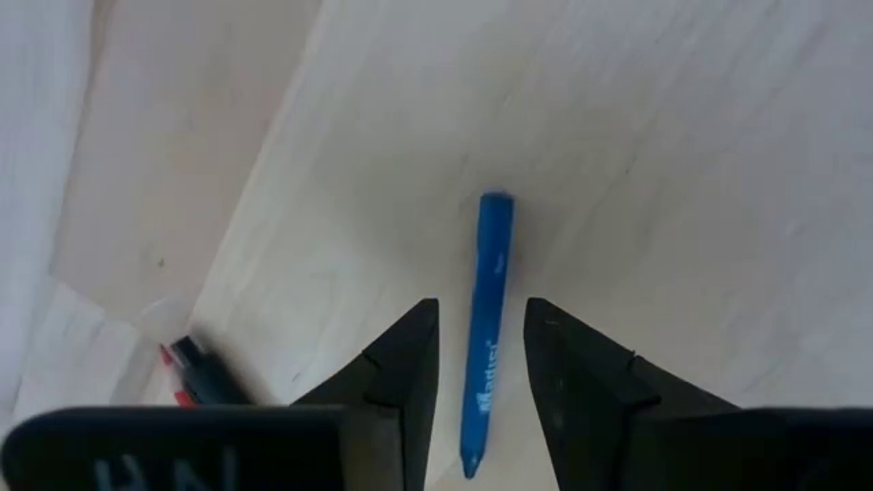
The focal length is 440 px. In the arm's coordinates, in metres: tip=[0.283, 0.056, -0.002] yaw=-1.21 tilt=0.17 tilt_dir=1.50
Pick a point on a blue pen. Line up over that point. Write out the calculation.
Blue pen: at (486, 328)
Where the gripper would land: (482, 320)
Gap right in the picture ~ 0.002 m
Gap up in the picture ~ -0.002 m
Picture right, in the arm's axes = (cos(yaw), sin(yaw)) = (cos(-1.21), sin(-1.21)) = (0.353, -0.936)
Picture up, in the arm's axes = (-sin(yaw), cos(yaw)) = (0.936, 0.353)
Move = gap right * picture right + gap up * picture up = 0.002 * (0.353, -0.936) + (-0.002) * (0.936, 0.353) = (-0.001, -0.003) m
Goal = tip + move = (0.283, 0.056) + (-0.001, -0.003) = (0.282, 0.053) m
Length of the move = sqrt((-0.001)**2 + (-0.003)**2) = 0.003 m
Lined up to begin with (within 0.02 m)? 0.003 < 0.02, so yes
